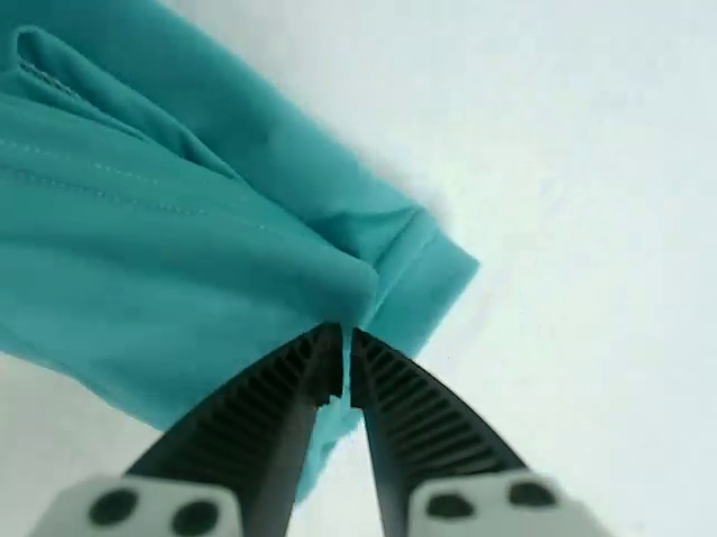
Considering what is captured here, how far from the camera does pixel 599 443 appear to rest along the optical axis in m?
0.200

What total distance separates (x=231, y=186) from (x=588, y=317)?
13.6 centimetres

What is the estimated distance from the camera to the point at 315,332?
0.126 m

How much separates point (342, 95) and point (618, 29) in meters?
0.095

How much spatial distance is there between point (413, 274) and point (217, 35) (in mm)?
92

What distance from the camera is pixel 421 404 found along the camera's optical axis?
0.100 meters

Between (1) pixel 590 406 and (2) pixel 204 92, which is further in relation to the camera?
(1) pixel 590 406

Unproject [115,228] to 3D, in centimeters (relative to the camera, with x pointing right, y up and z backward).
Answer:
(-6.5, 1.1, -13.6)

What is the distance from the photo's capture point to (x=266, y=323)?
0.150m

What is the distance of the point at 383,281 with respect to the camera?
6.28 inches

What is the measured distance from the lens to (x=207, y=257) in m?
0.142

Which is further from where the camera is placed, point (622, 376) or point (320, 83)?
point (622, 376)

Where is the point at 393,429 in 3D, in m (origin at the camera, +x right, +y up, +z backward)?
(0.006, -0.030, -0.093)

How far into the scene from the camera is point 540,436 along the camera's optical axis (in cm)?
19.5

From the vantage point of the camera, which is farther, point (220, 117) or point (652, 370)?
point (652, 370)

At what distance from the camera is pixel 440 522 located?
0.230ft

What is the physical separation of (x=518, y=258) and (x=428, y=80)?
6.8 cm

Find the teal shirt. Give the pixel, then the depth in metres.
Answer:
[167,258], 0.141 metres
